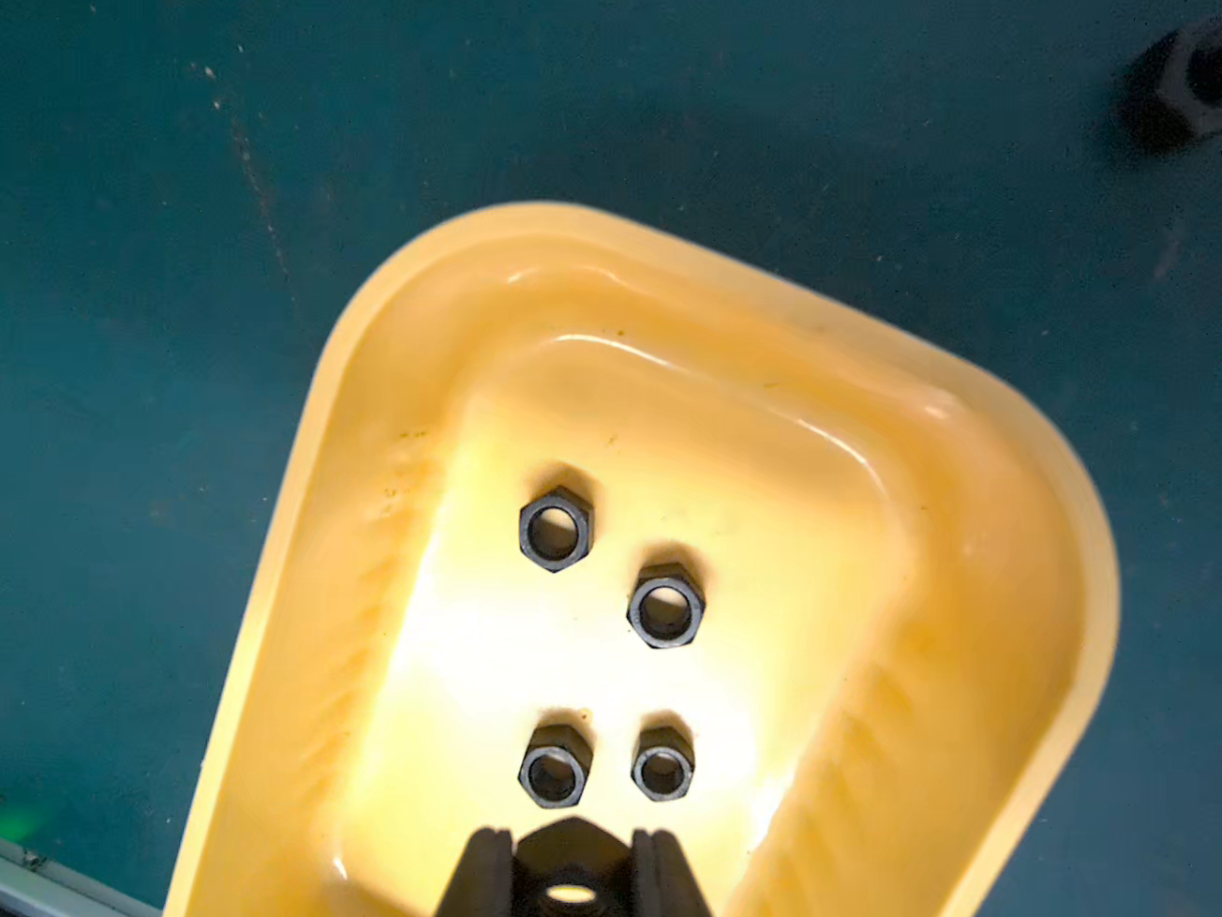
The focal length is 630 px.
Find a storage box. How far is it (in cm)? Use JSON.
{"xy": [301, 564], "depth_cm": 15.0}
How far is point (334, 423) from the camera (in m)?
0.137
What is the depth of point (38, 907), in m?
0.250
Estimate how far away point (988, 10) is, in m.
0.164
